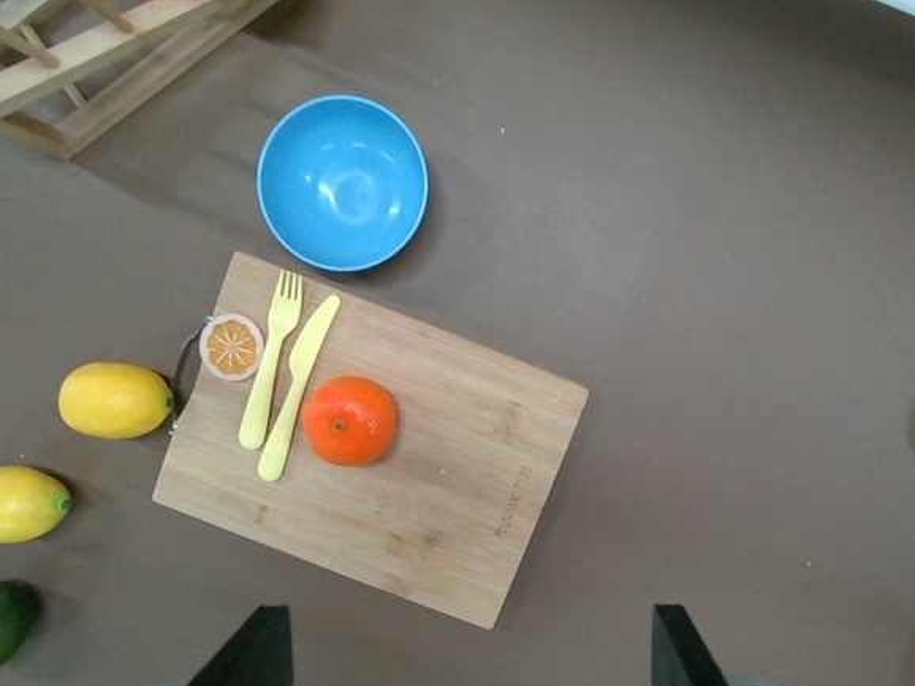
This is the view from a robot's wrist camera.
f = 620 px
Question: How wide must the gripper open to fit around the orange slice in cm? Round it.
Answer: 6 centimeters.

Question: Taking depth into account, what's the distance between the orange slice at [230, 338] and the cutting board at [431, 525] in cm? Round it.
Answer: 24 centimeters.

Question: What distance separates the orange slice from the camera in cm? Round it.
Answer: 53 centimeters.

